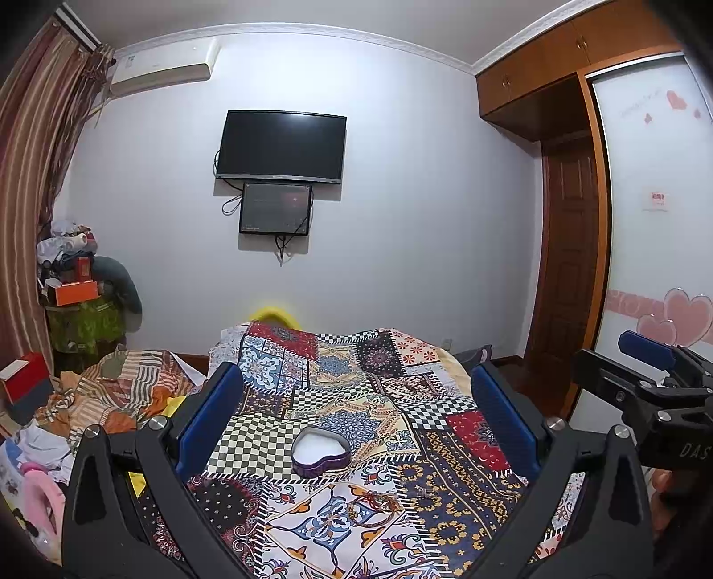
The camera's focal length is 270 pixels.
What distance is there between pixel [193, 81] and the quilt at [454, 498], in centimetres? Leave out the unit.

221.8

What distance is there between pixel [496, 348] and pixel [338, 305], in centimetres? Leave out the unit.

139.9

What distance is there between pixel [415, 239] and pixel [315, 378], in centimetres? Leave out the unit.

121.5

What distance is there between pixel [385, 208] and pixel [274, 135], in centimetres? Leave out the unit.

80.3

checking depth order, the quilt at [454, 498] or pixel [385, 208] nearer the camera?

quilt at [454, 498]

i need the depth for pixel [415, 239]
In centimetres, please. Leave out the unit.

171.2

